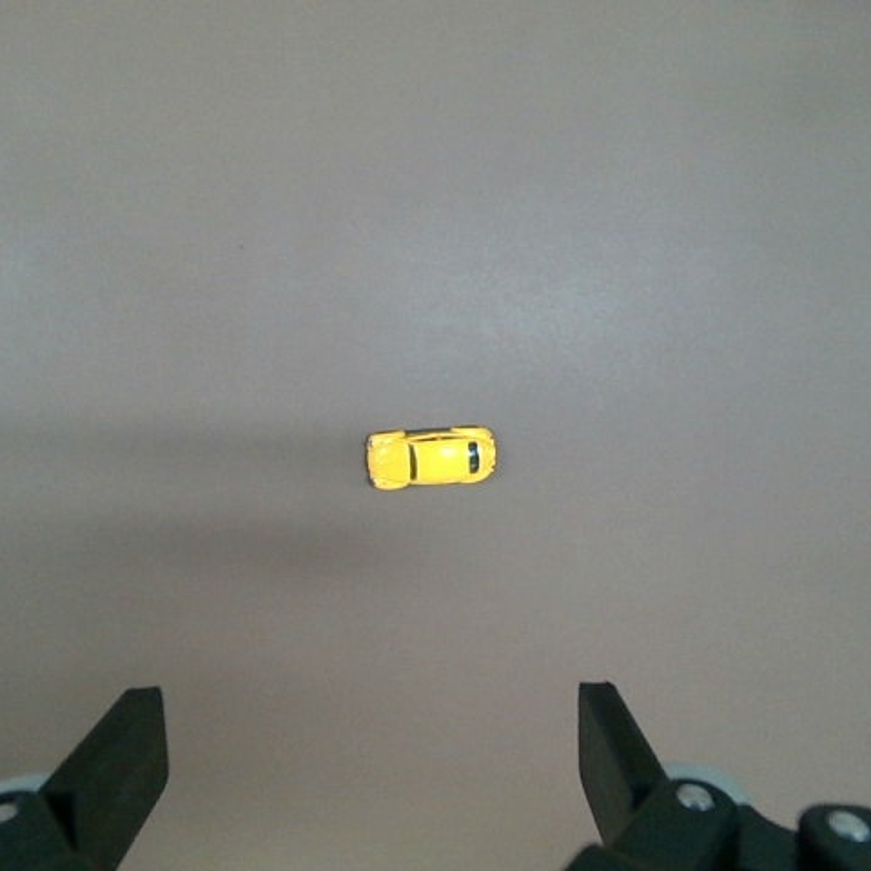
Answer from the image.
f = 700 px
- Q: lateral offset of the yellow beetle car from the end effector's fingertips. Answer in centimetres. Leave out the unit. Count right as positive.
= 4.3
